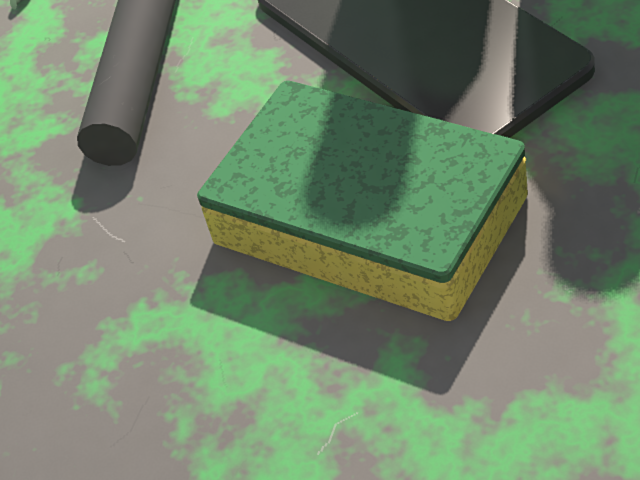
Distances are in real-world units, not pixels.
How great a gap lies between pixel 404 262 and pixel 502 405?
0.06 metres

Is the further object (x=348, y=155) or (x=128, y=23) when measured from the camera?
(x=128, y=23)

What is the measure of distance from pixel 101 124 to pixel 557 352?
205 millimetres

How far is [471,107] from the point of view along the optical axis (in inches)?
21.17

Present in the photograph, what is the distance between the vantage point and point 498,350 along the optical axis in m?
0.47

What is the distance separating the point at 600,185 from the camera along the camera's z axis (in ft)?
1.68

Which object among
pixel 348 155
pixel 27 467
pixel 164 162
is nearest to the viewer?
pixel 27 467

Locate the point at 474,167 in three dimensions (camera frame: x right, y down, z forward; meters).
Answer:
(0.056, -0.026, 0.488)

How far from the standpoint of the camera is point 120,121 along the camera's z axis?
54.5 centimetres

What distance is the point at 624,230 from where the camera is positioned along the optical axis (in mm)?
495

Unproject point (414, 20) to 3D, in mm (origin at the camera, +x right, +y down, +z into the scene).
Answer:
(41, -94, 578)

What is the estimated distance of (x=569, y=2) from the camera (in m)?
0.58

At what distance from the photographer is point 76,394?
1.599 feet

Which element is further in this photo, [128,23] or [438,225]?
[128,23]

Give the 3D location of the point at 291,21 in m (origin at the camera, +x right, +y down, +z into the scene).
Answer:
(-0.013, -0.096, 0.593)

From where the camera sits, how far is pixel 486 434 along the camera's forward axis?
1.469ft

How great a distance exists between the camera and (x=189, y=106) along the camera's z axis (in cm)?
57.9

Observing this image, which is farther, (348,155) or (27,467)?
(348,155)

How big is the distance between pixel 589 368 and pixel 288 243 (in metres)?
0.12

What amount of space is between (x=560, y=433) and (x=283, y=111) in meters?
0.17

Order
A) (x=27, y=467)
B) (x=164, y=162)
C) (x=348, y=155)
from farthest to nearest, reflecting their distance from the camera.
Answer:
1. (x=164, y=162)
2. (x=348, y=155)
3. (x=27, y=467)

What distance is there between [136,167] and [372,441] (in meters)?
0.17

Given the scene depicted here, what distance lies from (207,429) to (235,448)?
0.044 feet
